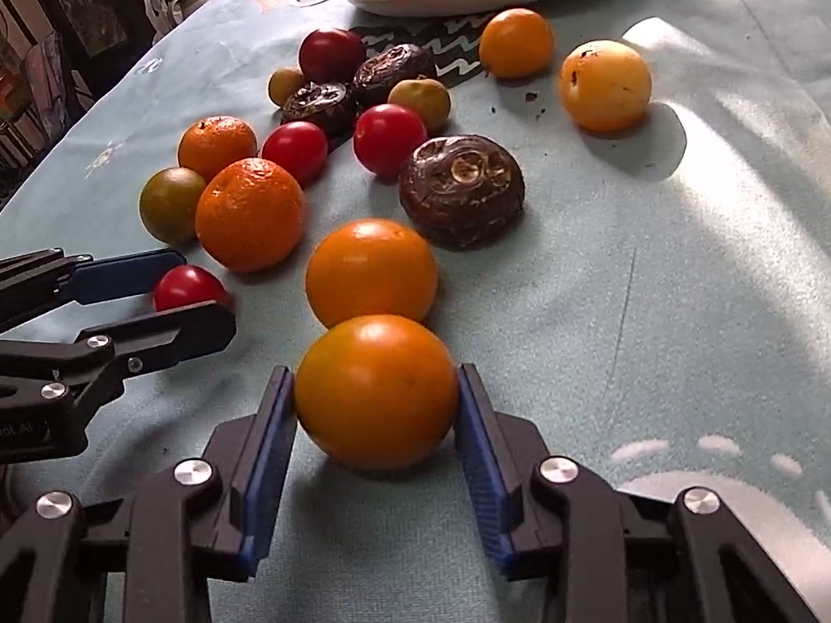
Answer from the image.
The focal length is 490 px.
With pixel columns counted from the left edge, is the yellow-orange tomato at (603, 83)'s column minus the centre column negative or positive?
positive
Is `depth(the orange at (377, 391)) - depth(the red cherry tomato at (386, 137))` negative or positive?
negative
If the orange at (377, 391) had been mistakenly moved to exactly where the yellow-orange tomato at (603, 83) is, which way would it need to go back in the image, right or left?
left
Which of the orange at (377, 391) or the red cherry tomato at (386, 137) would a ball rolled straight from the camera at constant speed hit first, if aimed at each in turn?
the orange
